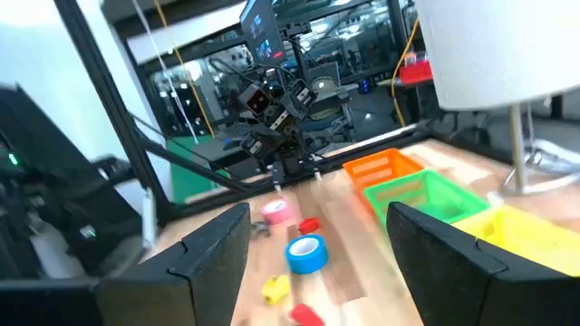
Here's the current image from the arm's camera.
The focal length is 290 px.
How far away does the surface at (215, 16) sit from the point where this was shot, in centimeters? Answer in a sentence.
The estimated depth of the surface at (215, 16) from the camera is 350.6 cm.

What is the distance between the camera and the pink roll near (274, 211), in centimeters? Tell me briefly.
The depth of the pink roll near (274, 211) is 58.3 cm.

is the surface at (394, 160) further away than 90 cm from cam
Nope.

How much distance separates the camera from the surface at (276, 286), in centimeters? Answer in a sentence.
Measured from the camera, the surface at (276, 286) is 37.9 cm away.

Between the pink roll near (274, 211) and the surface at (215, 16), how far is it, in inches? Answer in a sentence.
The pink roll near (274, 211) lies at a distance from the surface at (215, 16) of about 141.2 in.

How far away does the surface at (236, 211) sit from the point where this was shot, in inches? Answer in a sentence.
The camera sees the surface at (236, 211) at a depth of 3.8 in.

